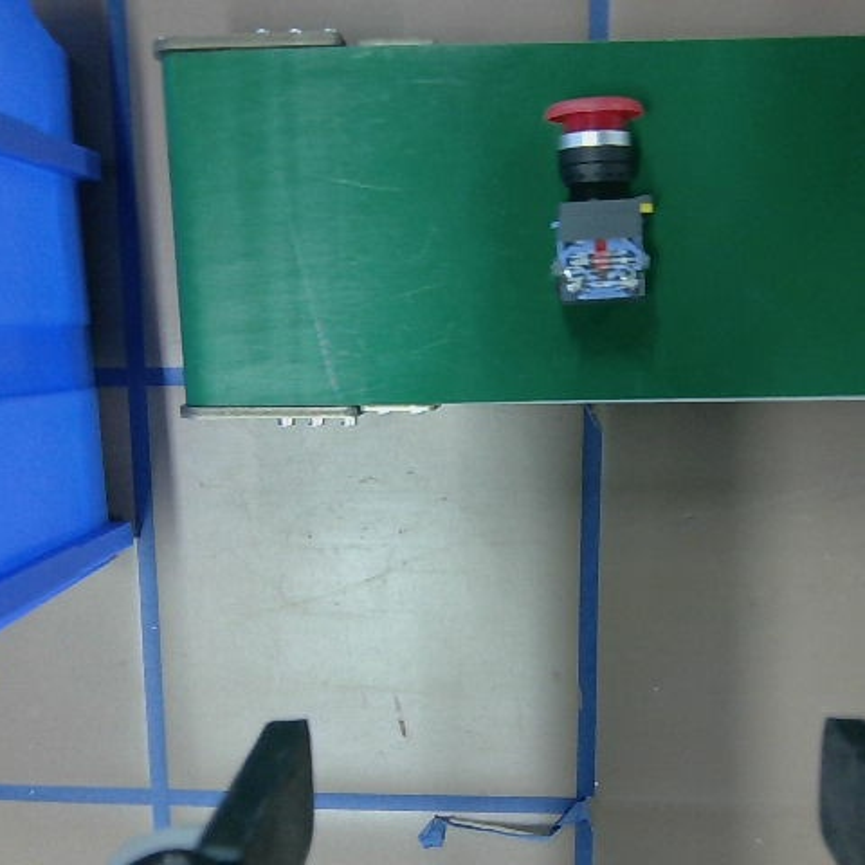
- the red mushroom-capped push button left-right offset relative to the gripper: Right: 2.1 cm.
- wrist image vertical delta from the gripper axis to the red mushroom-capped push button: Up: 16.7 cm.
- fingers to the red mushroom-capped push button forward along the gripper's pointing direction: 20.0 cm.
